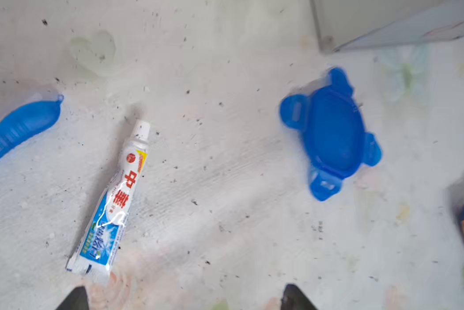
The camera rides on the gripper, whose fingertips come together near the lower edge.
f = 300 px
Operator: How far ahead of the fingertips, along the gripper's axis, is the blue toothbrush at (x=34, y=117)? A rough figure will do.
Robot: Around 107 mm to go.
Operator: How far above or below the gripper's pointing line is the blue toothbrush at (x=34, y=117) in the wrist camera image? A rough figure will do.
Robot: 14 mm up.
Operator: From the tips of the fingers, how far forward along the approach axis is the toothpaste tube at (x=93, y=258)? A rough figure will do.
Robot: 79 mm more.
